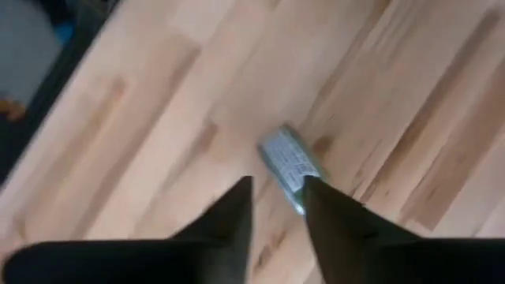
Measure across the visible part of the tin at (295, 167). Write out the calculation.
True size: about 4.3 cm
Edge pixels: (277, 179), (313, 157)
Size in pixels = sqrt((313 - 277)^2 + (179 - 157)^2) = 42 px
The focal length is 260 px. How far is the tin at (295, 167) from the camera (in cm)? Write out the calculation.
Distance = focal length * true size / size in pixels = 260 * 4.3 / 42 = 26.6 cm
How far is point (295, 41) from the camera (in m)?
0.264
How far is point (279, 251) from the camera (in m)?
0.271
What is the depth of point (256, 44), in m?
0.262
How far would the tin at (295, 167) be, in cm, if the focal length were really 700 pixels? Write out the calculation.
Distance = focal length * true size / size in pixels = 700 * 4.3 / 42 = 71.7 cm
